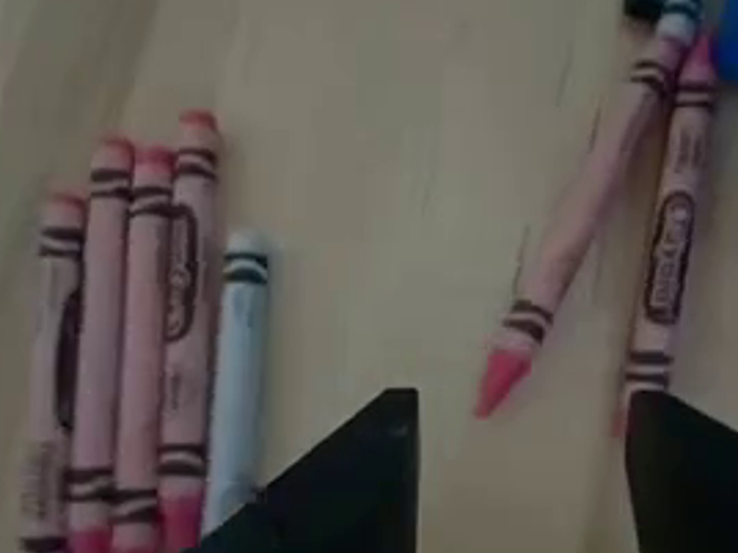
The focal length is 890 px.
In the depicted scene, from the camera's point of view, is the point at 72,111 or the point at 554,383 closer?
the point at 554,383

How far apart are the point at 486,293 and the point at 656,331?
0.117 feet

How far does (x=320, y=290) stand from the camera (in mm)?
187

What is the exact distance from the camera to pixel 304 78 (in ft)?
0.658

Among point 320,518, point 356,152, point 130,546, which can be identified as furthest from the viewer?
point 356,152

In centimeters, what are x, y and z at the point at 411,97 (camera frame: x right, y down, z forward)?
(1.0, -4.0, 19.8)

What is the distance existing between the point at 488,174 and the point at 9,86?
10.8 centimetres

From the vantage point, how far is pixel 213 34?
0.673 feet

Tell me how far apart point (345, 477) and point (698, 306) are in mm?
124

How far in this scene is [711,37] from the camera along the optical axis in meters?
0.191

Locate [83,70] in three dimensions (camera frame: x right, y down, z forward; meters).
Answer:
(-0.063, -0.046, 0.204)

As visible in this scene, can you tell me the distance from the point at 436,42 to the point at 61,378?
0.107 metres

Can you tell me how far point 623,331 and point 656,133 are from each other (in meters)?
0.045

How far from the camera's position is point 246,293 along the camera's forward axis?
182 millimetres

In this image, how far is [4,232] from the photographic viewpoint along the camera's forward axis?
0.642ft

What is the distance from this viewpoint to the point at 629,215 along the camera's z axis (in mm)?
187

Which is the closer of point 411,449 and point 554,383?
point 411,449

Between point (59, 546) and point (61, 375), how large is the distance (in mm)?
33

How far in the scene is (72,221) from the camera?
0.189 meters

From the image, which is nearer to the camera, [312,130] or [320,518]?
[320,518]

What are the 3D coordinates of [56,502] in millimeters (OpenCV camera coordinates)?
(-59, 43, 175)

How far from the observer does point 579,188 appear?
18.4 centimetres

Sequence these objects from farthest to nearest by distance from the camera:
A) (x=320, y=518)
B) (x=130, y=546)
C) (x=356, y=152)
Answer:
(x=356, y=152)
(x=130, y=546)
(x=320, y=518)
